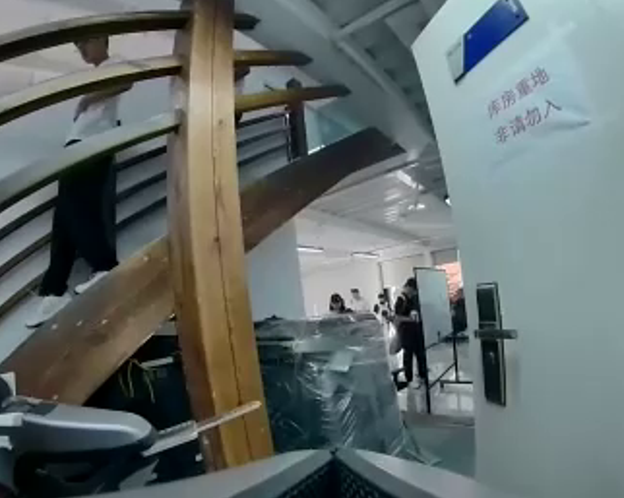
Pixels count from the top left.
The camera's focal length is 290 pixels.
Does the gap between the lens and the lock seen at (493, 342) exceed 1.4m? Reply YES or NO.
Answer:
NO
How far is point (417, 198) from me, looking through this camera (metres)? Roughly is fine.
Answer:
3.52
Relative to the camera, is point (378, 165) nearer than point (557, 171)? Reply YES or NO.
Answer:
NO
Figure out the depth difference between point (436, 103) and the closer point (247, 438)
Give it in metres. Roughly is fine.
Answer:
0.21
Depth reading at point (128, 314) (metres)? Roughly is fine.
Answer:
0.67
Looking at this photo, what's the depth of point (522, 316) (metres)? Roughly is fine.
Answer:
0.57
